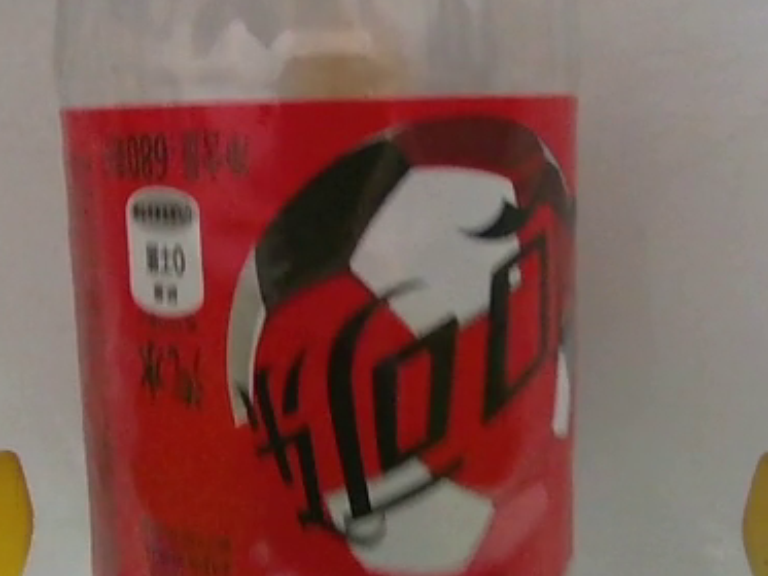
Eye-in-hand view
1. To aim at the red-labelled bottle located at <320, 369>, where should the TCP go, across and up or down? No need to be exact. Write numbers in words.
Left one centimetre, then up two centimetres
2. Find the depth of the red-labelled bottle located at <320, 369>. No need to be exact. Write numbers in words.
Nine centimetres
